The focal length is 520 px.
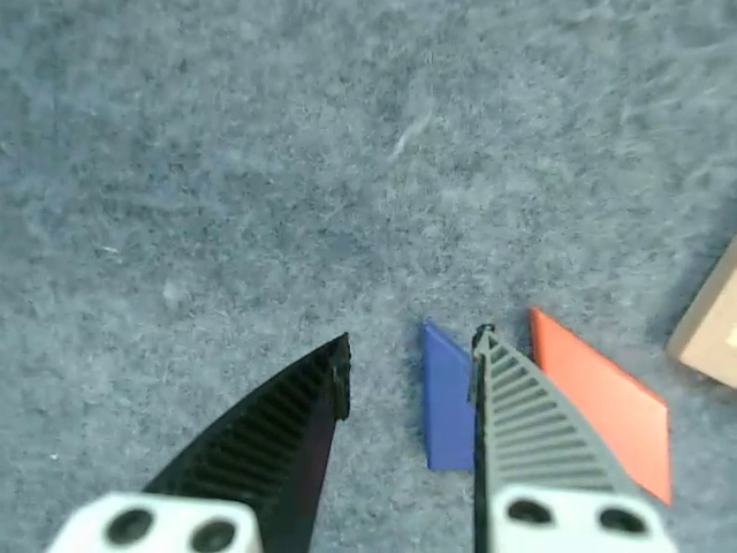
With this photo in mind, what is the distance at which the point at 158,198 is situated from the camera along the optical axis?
0.518ft

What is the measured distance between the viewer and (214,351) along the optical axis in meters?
0.17

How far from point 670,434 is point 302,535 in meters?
0.13

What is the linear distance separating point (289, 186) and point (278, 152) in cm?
1.0

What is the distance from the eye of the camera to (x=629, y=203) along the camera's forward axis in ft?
0.49

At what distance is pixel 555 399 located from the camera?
100 mm

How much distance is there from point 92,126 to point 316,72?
6.9cm

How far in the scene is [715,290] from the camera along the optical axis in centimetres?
14.9

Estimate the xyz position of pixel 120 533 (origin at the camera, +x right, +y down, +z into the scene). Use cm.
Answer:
(-3.4, 3.5, 7.1)

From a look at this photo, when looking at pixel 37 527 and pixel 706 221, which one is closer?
pixel 706 221

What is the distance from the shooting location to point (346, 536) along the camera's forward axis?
0.587ft

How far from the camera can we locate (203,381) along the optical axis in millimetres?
170

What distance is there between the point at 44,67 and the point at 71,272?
2.41 inches

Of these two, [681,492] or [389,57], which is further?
[681,492]

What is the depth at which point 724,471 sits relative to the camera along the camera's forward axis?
16.6 centimetres

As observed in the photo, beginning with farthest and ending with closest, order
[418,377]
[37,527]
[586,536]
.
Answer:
[37,527]
[418,377]
[586,536]

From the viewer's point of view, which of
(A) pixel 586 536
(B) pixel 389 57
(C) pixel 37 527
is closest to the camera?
(A) pixel 586 536

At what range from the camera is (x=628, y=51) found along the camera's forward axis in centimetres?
14.2

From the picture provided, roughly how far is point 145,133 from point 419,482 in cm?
13.9

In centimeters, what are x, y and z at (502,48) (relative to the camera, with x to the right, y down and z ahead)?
(3.7, -6.3, 14.3)

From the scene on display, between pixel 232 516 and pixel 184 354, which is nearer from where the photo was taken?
pixel 232 516

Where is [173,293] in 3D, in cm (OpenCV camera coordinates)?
(-6.2, 0.5, 16.4)

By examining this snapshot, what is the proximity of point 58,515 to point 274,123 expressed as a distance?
157 millimetres
